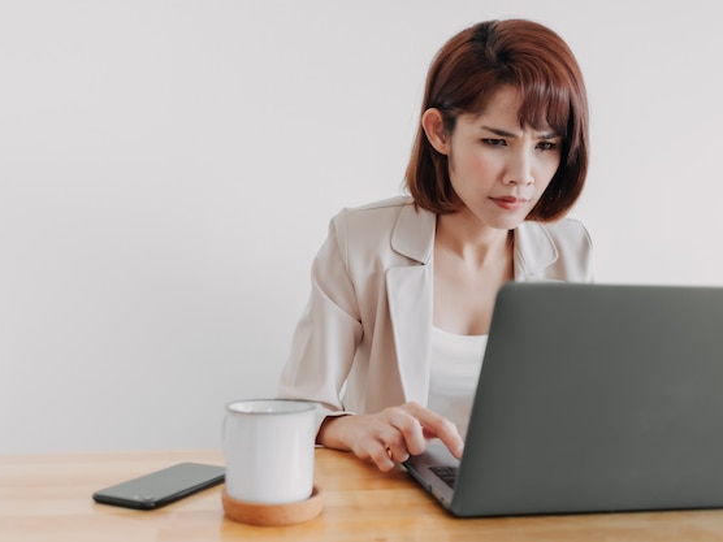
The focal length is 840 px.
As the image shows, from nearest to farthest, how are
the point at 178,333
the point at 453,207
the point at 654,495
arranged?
the point at 654,495, the point at 453,207, the point at 178,333

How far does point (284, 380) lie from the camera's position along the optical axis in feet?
5.15

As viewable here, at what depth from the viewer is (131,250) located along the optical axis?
6.70 feet

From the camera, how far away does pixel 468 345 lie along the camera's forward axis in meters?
1.67

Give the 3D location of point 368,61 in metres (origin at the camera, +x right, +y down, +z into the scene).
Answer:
(0.02, -0.55, 2.18)

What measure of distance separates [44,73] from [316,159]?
2.23 ft

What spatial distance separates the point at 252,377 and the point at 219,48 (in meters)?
0.83

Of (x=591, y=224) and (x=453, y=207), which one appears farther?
(x=591, y=224)

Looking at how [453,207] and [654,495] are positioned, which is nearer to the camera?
[654,495]

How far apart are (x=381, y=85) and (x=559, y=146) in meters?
0.72

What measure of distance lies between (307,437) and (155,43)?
143 cm

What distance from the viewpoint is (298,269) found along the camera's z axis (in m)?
2.15

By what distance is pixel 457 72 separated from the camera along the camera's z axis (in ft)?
5.22

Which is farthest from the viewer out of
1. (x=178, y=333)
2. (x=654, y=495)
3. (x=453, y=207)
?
(x=178, y=333)

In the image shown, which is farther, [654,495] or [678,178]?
[678,178]

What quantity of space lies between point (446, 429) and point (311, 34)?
136 centimetres

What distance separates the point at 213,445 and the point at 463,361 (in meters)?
0.81

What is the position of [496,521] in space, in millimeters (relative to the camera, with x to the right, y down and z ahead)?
(141, 263, 879)

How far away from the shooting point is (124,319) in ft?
6.72

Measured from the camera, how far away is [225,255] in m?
2.09

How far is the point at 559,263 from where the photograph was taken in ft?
5.75

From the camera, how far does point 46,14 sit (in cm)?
195

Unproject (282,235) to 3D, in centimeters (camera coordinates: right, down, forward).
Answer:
(-20, -9, 212)
